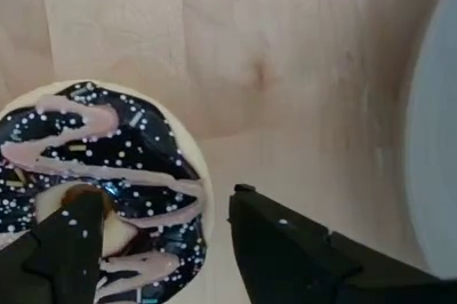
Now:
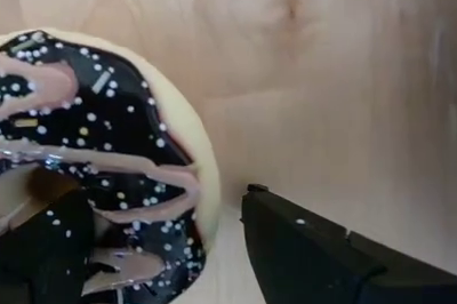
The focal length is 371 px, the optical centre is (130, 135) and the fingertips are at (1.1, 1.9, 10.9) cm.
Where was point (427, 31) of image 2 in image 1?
[359, 92]
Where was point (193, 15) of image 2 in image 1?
[186, 75]
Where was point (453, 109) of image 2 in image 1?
[378, 150]
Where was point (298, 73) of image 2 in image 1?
[266, 119]
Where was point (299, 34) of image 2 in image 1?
[266, 92]
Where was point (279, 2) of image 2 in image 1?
[251, 69]
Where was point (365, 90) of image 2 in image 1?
[315, 133]
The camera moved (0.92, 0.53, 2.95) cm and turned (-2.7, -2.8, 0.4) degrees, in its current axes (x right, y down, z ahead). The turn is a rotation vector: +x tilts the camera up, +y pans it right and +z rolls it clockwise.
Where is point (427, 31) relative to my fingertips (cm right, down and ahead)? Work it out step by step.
Match in image 1: (359, 92)
Lens distortion: small
With the camera's turn undone = (359, 92) rotated by (2.7, 2.8, -0.4) degrees = (386, 71)
Disparity in x = 386 - 427 = -41 px
Pixels from centre = 386 - 130 = 256 px
Depth = (focal length × move right - pixels from centre × move ahead) / disparity = (371 × 0.92 - 256 × 2.95) / (-41) = (341.32 - 755.2) / (-41) = -413.88 / (-41) = 10.1 cm
Right of the camera = (x - centre x) × depth / focal length = (427 - 130) × 10.1 / 371 = 8.1 cm
Down from the camera = (y - centre y) × depth / focal length = (31 - 135) × 10.1 / 371 = -2.8 cm
Offset = (right, down, depth) - fingertips = (8.1, -2.8, 10.1) - (1.1, 1.9, 10.9) = (7.0, -4.7, -0.8) cm
Would closing now pinch that exact spot? no
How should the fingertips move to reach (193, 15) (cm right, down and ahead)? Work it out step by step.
Match in image 1: (186, 75)
Lens distortion: small
With the camera's turn undone = (186, 75) rotated by (2.7, 2.8, -0.4) degrees = (205, 56)
Disparity in y = 56 - 15 = 41 px
Pixels from centre = 56 - 135 = -79 px
Depth = (focal length × move down - pixels from centre × move ahead) / disparity = (371 × 0.53 - (-79) × 2.95) / 41 = (196.63 - (-233.05)) / 41 = 429.68 / 41 = 10.5 cm
Right of the camera = (x - centre x) × depth / focal length = (193 - 130) × 10.5 / 371 = 1.8 cm
Down from the camera = (y - centre y) × depth / focal length = (15 - 135) × 10.5 / 371 = -3.4 cm
Offset = (right, down, depth) - fingertips = (1.8, -3.4, 10.5) - (1.1, 1.9, 10.9) = (0.7, -5.3, -0.4) cm
Would closing now pinch that exact spot? no
